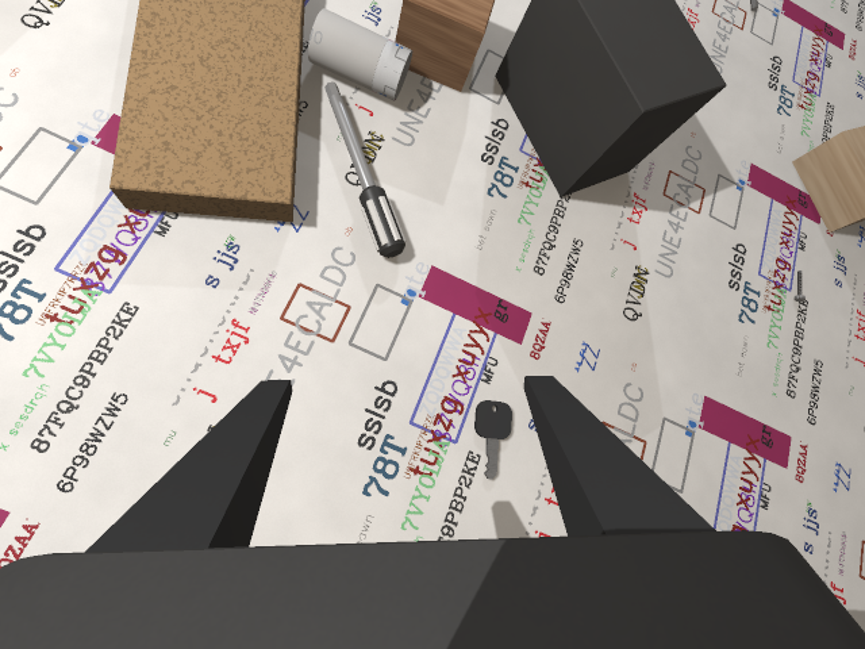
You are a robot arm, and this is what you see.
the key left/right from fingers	48 mm right.
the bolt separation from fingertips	386 mm.
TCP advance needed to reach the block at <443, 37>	256 mm.
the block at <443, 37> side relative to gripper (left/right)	Right.
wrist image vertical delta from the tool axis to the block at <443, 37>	91 mm up.
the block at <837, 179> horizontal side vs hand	Right.
